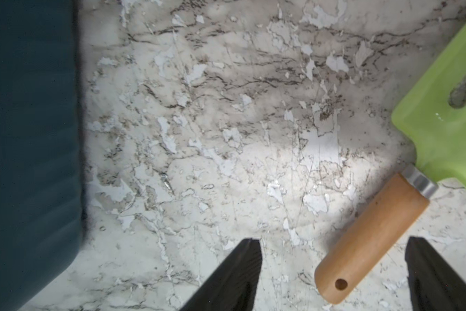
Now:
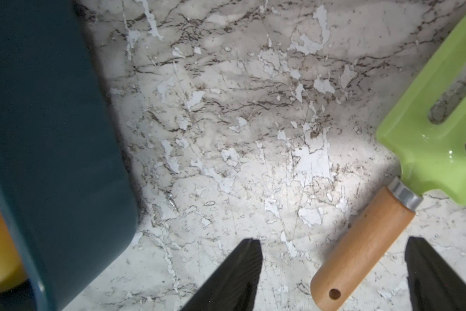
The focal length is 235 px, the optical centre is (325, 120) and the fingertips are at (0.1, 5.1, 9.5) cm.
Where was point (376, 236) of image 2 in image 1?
[388, 224]
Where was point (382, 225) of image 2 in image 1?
[395, 213]
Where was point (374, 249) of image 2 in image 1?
[385, 238]
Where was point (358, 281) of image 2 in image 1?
[366, 272]
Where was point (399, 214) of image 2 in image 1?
[414, 202]
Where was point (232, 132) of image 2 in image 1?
[235, 110]
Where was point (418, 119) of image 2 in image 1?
[437, 102]
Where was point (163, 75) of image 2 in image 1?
[162, 46]
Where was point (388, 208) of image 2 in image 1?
[402, 195]
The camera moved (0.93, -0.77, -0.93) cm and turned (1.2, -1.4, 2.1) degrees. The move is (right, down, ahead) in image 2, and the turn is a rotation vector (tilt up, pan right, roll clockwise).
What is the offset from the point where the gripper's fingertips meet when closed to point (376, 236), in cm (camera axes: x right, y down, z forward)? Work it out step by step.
In image 1: (388, 224)
Lens distortion: small
Corrected for the turn = (388, 224) rotated by (-1.2, 1.4, -2.1) degrees = (399, 228)
Parallax in x = 399 − 376 = 23 px
Pixels from centre = 399 − 325 = 74 px
Depth = (focal length × move right − pixels from centre × move ahead) / parallax = (235 × 0.93 − 74 × (-0.93)) / 23 = (218.55 − (-68.82)) / 23 = 287.37 / 23 = 12.5 cm
Right of the camera ≈ 2.7 cm
Down from the camera ≈ 5.7 cm
From the fingertips = (right, down, depth) − fingertips = (2.7, 5.7, 12.5) − (0.1, 5.1, 9.5) = (2.6, 0.6, 3.0) cm
Is that point where the fingertips would close? no
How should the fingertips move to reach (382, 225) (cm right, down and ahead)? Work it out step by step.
In image 1: (395, 213)
Lens distortion: small
Corrected for the turn = (395, 213) rotated by (-1.2, 1.4, -2.1) degrees = (405, 217)
Parallax in x = 405 − 382 = 23 px
Pixels from centre = 405 − 325 = 80 px
Depth = (focal length × move right − pixels from centre × move ahead) / parallax = (235 × 0.93 − 80 × (-0.93)) / 23 = (218.55 − (-74.4)) / 23 = 292.95 / 23 = 12.7 cm
Right of the camera ≈ 3.1 cm
Down from the camera ≈ 5.3 cm
From the fingertips = (right, down, depth) − fingertips = (3.1, 5.3, 12.7) − (0.1, 5.1, 9.5) = (3.0, 0.2, 3.2) cm
Is that point where the fingertips would close? no
